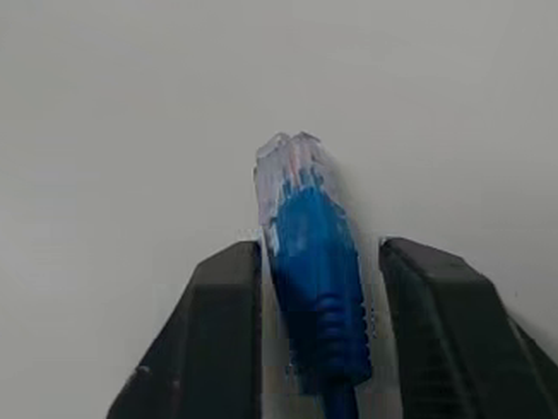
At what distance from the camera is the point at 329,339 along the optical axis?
9.1 cm

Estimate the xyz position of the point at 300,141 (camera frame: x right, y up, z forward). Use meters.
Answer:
(0.004, 0.012, 0.123)

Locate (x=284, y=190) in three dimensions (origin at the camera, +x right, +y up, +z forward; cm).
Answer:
(0.1, 0.3, 10.9)

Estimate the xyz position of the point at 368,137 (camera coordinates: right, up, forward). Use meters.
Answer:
(0.017, 0.014, 0.128)

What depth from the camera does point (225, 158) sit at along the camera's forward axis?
0.128 meters

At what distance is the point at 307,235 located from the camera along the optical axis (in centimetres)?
10.0

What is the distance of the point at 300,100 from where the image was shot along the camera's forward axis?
13.2 centimetres

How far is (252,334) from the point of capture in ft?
0.236

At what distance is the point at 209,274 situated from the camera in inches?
3.31

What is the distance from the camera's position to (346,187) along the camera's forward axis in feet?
0.409

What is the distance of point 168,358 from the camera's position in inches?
2.79

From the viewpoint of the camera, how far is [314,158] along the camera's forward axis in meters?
0.118
